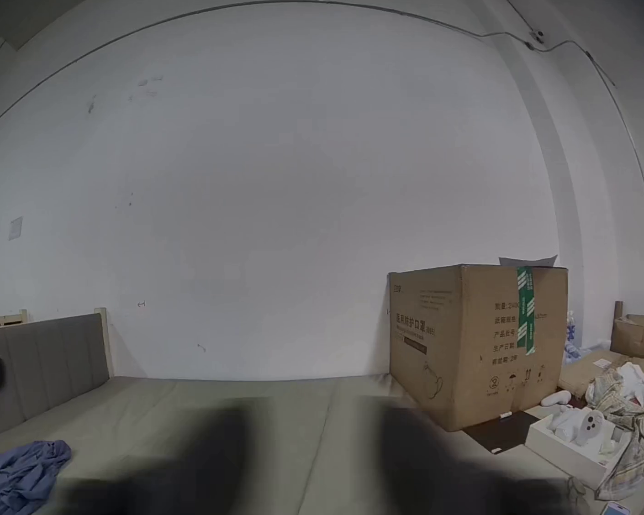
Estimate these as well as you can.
Range to the spot at (528,185) (metres)? Answer in a sentence. -> Along the camera's viewing axis, the spot at (528,185) is 1.4 m out.
Need the closer of the spot at (502,106) and the spot at (352,212) to the camera. Answer in a sentence. -> Between the spot at (502,106) and the spot at (352,212), the lens is nearest to the spot at (352,212).
I want to know how far the spot at (476,94) is from the spot at (352,212). Give it in metres. Answer in a sentence. -> From the spot at (476,94) to the spot at (352,212) it is 1.4 m.
Length of the straight line joining the spot at (528,185) and the spot at (126,231) (metres)? Answer in a sentence. -> The 3D distance between the spot at (528,185) and the spot at (126,231) comes to 2.6 m.
